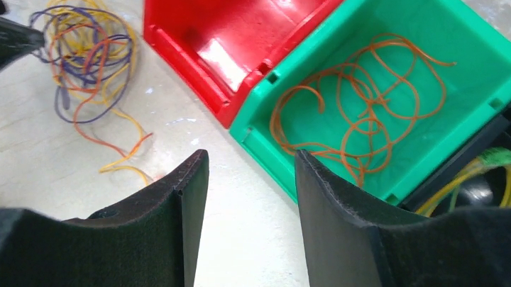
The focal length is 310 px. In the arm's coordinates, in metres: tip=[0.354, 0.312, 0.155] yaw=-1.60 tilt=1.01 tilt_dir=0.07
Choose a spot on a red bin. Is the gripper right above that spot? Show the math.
Red bin: at (238, 1)
Where the gripper would land: (271, 154)
Gap right in the image: about -0.035 m
Gap up in the image: about 0.151 m
Image right, in the arm's axes = (cos(yaw), sin(yaw)) = (cos(-1.60), sin(-1.60)) = (-0.029, -1.000)
Image up, in the arm's axes = (-sin(yaw), cos(yaw)) = (1.000, -0.029)
Move = gap right * image right + gap up * image up = -0.035 * (-0.029, -1.000) + 0.151 * (1.000, -0.029) = (0.152, 0.031) m
New position = tip + move = (0.354, 0.312) + (0.152, 0.031) = (0.506, 0.343) m
Distance to move = sqrt(0.152^2 + 0.031^2) = 0.155 m
Lined up (within 0.02 m)? 0.155 >= 0.02, so no
